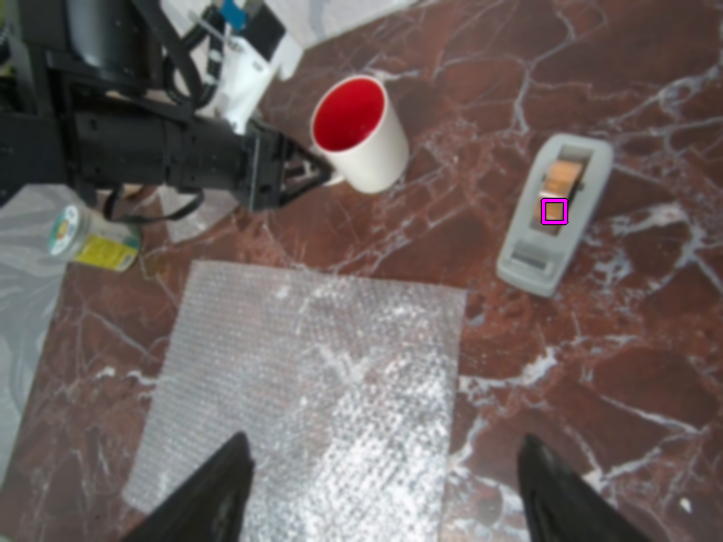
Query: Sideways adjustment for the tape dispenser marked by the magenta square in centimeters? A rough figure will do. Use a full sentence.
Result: Compared with the fingertips, the tape dispenser marked by the magenta square sits off to the side by 13 cm right.
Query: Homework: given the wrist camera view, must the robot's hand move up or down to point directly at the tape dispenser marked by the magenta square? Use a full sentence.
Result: From the wrist cam's viewpoint, getting the tool on the tape dispenser marked by the magenta square means going up.
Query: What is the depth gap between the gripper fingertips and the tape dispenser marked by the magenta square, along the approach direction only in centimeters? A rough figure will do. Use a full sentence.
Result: The approach depth from the fingertips to the tape dispenser marked by the magenta square is about 17 cm.
